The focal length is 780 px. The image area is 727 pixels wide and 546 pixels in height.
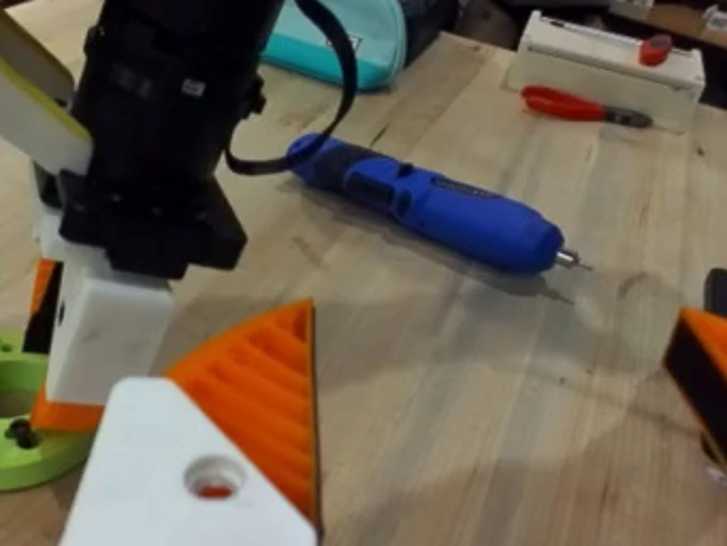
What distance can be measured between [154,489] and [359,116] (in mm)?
632

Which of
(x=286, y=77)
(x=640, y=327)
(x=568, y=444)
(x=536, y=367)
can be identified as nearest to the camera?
(x=568, y=444)

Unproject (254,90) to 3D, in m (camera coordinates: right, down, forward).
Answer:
(-0.041, -0.068, 0.289)

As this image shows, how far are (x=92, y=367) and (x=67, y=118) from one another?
0.090m

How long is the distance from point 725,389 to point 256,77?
19.9 centimetres

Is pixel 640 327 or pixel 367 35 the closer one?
pixel 640 327

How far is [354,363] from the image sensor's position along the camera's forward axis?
0.430 meters

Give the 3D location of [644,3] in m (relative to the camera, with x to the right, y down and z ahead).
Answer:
(0.646, -0.621, 1.854)

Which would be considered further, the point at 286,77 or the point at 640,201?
the point at 286,77

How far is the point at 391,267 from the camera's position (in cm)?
51.5

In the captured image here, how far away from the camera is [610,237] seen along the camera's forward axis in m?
0.601

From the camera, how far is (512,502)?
370 millimetres

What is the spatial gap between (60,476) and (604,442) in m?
0.272

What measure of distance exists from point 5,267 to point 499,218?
1.018ft

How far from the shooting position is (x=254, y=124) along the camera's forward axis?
0.658 meters

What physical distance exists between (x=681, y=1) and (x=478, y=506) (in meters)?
1.944

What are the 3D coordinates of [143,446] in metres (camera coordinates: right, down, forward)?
(-0.032, 0.026, 0.112)

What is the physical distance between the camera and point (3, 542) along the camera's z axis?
0.982 feet

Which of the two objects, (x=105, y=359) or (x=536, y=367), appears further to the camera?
(x=536, y=367)

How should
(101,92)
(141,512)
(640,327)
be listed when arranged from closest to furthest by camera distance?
(141,512) → (101,92) → (640,327)

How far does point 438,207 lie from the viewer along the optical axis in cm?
53.2

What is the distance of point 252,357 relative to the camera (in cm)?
14.7

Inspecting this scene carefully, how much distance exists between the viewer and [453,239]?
53.1 centimetres
